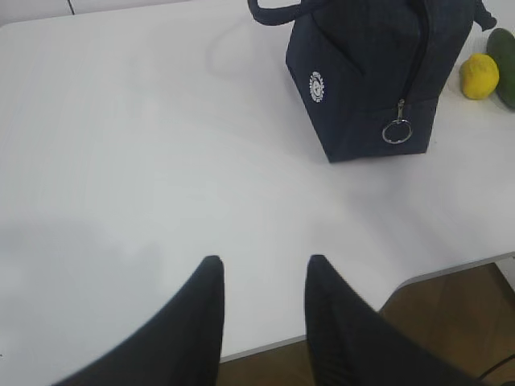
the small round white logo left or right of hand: Right
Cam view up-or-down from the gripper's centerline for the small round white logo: Up
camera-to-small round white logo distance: 0.407 m
